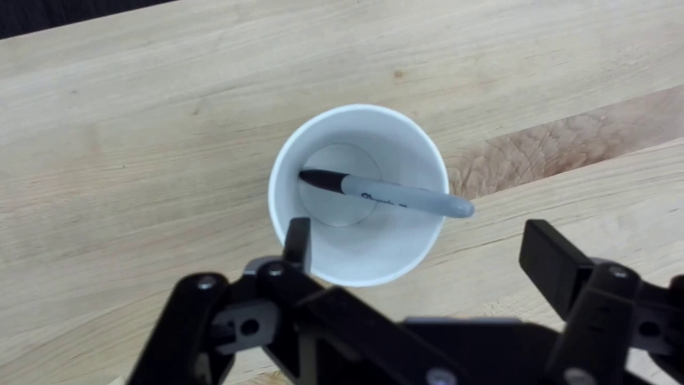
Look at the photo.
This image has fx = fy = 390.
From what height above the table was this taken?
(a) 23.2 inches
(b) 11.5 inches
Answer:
(b)
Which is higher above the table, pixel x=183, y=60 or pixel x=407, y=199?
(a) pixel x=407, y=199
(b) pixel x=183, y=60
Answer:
(a)
